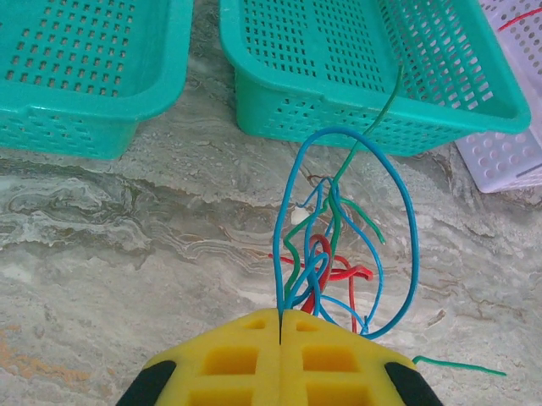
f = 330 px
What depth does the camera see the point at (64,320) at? Close to 199 millimeters.
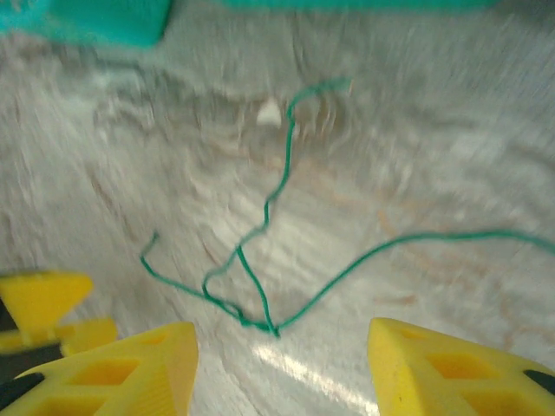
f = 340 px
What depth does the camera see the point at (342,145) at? Close to 210 millimeters.
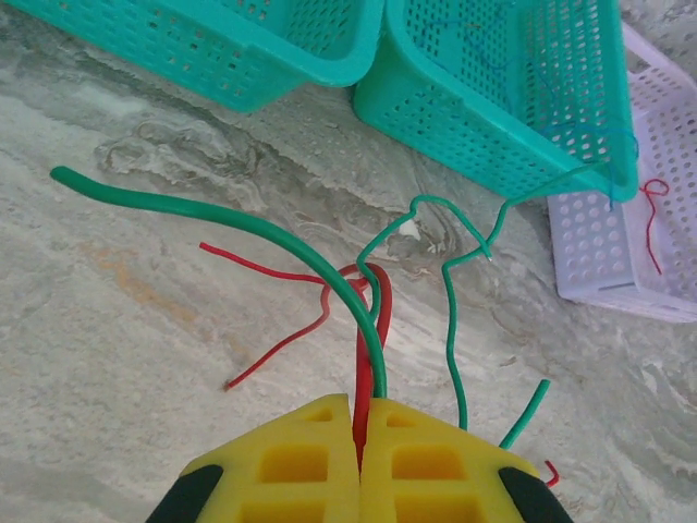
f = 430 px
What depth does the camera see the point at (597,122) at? Close to 394 millimeters.
